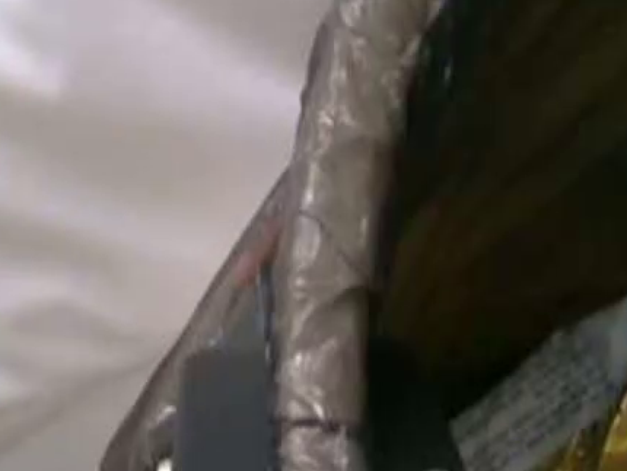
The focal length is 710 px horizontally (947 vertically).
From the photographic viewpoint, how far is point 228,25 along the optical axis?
23.5 centimetres

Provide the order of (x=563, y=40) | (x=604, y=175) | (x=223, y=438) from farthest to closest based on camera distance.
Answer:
(x=604, y=175) > (x=563, y=40) > (x=223, y=438)

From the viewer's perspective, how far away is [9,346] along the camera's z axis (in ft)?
0.768

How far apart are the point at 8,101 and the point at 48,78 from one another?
0.044ft

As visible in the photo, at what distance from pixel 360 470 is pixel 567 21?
108 millimetres

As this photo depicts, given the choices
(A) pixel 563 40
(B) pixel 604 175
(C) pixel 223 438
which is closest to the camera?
(C) pixel 223 438

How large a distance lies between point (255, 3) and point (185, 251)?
0.228 ft

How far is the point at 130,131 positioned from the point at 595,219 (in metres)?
0.149

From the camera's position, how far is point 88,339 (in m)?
0.246

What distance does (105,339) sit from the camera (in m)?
0.249

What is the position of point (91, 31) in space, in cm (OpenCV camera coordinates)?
(-6.8, -4.7, 21.5)

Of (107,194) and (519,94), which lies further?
(107,194)

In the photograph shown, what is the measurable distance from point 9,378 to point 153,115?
0.286ft

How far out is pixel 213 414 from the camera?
110 mm

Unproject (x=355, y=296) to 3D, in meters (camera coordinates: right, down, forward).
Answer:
(0.006, 0.007, 0.108)

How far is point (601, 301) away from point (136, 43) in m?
0.171

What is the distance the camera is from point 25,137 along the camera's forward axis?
215 millimetres

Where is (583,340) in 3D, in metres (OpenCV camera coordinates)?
(0.094, 0.028, 0.262)

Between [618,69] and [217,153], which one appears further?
[217,153]

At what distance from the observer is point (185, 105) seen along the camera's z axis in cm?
23.8

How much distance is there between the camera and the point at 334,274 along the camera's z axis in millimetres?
107

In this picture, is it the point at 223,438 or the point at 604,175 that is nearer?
the point at 223,438

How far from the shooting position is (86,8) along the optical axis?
8.36 inches
